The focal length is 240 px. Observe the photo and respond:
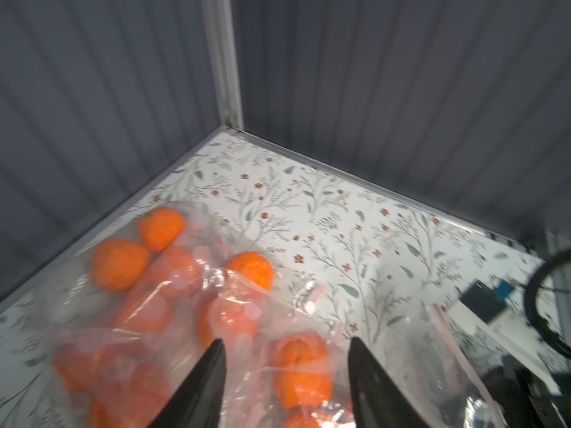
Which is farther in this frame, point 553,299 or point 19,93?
point 553,299

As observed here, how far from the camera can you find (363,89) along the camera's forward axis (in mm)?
453

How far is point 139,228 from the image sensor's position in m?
0.346

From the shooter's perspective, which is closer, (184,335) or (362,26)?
(184,335)

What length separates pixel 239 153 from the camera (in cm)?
55.5

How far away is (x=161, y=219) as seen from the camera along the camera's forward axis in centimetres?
35.3

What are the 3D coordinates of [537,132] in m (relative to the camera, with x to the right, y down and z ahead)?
(0.390, -0.118, 0.371)

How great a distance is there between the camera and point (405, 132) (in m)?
0.467

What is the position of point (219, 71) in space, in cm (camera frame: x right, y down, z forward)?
(-15.3, -30.9, 55.6)

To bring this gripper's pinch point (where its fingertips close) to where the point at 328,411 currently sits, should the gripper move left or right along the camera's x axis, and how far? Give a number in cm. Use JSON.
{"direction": "right", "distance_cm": 4.4}

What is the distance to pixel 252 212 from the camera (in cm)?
45.5

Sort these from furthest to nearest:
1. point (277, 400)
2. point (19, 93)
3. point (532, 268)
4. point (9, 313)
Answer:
1. point (532, 268)
2. point (9, 313)
3. point (19, 93)
4. point (277, 400)

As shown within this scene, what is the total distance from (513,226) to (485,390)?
0.383m

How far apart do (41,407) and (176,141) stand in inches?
17.60

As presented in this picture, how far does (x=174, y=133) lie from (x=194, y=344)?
41.0cm

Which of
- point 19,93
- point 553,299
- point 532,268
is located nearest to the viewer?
point 19,93

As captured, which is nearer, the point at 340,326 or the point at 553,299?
the point at 340,326

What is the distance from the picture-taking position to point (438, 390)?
300 millimetres

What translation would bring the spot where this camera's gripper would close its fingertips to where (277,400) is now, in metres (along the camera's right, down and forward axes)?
(-0.008, 0.126, 0.148)

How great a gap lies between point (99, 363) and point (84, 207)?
280 millimetres

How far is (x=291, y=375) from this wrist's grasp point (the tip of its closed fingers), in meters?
0.185

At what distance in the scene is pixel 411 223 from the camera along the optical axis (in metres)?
0.454

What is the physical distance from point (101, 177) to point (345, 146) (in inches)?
19.11

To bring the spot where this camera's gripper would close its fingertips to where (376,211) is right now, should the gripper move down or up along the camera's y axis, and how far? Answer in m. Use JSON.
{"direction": "up", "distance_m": 0.055}

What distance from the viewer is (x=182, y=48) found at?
0.461 meters

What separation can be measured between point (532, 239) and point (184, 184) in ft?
2.291

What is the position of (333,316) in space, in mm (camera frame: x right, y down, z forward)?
(70, 138, 348)
